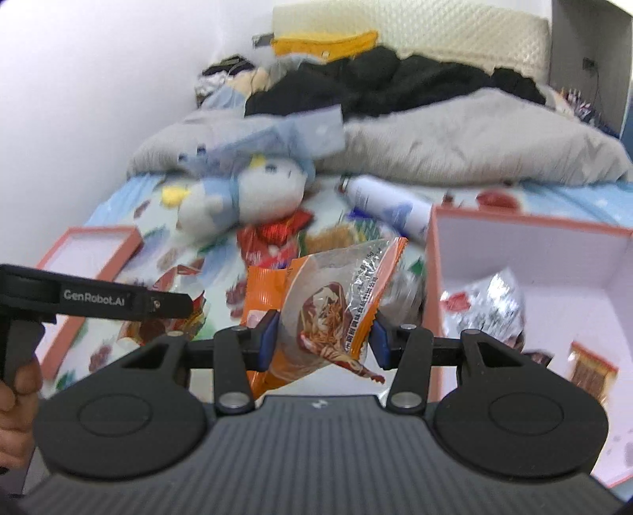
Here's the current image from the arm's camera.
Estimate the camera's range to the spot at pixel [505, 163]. 0.484 m
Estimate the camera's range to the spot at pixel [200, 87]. 1.602 m
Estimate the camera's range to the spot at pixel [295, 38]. 1.492 m
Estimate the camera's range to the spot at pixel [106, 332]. 0.348 m
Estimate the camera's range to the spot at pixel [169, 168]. 0.741 m
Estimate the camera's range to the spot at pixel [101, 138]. 1.013 m
